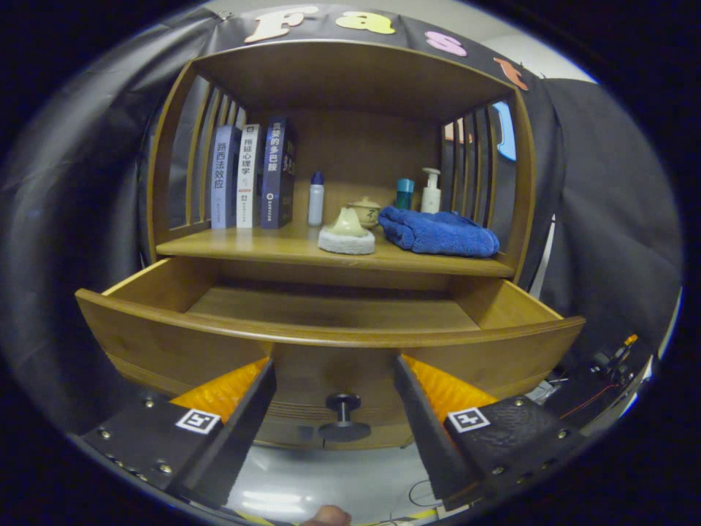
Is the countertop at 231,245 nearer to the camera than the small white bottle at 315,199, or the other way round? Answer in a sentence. The closer one is the countertop.
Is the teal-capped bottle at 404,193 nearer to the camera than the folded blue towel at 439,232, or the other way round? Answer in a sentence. The closer one is the folded blue towel.
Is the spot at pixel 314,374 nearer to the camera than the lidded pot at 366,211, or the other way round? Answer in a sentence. The closer one is the spot at pixel 314,374.
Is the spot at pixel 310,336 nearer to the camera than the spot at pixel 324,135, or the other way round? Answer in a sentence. The closer one is the spot at pixel 310,336.
